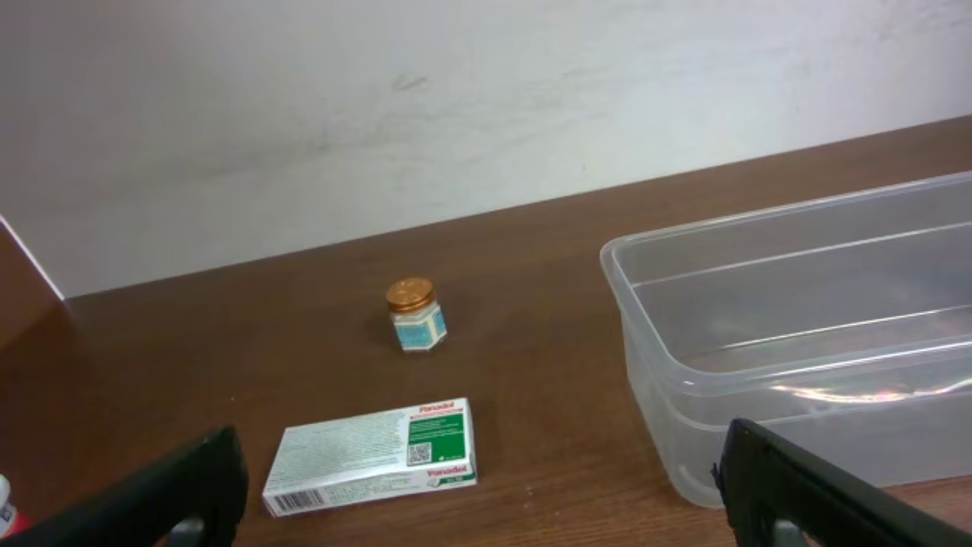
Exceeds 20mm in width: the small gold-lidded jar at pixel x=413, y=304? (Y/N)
Y
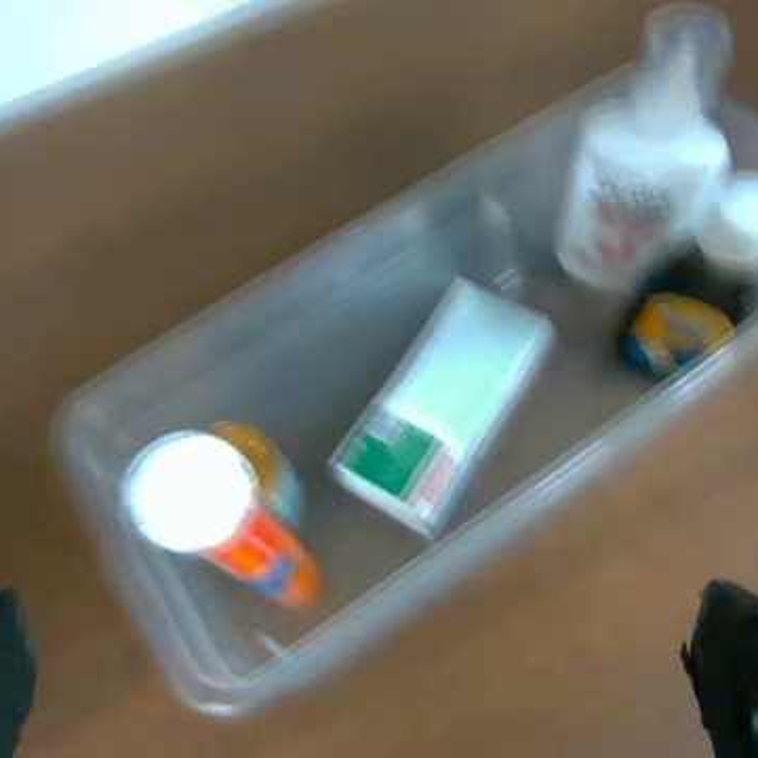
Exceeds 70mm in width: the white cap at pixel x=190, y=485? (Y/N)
N
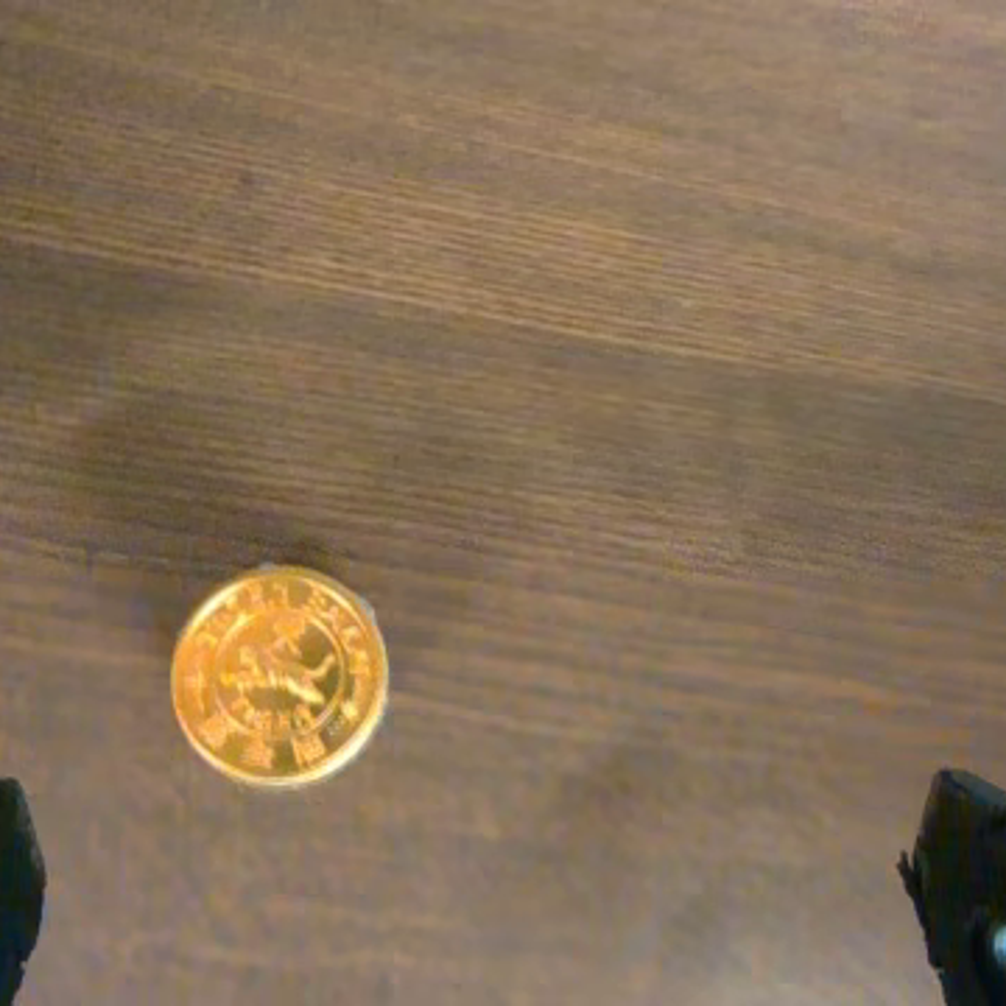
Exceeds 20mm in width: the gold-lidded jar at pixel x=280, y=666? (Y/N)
Y
